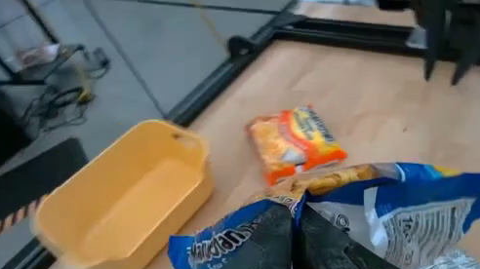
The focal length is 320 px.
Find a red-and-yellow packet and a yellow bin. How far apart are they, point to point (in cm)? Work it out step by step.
Red-and-yellow packet: at (298, 146), depth: about 42.7 cm
Yellow bin: at (111, 214), depth: about 44.8 cm
Gap across the image: about 28.0 cm
Depth gap = 44.8 - 42.7 = 2.1 cm
Total distance = sqrt(gap across the image^2 + depth gap^2) = sqrt(28.0^2 + 2.1^2) = 28.1 cm
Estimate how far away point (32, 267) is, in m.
0.404
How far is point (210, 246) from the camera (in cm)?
11.6
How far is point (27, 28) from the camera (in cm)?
283.3
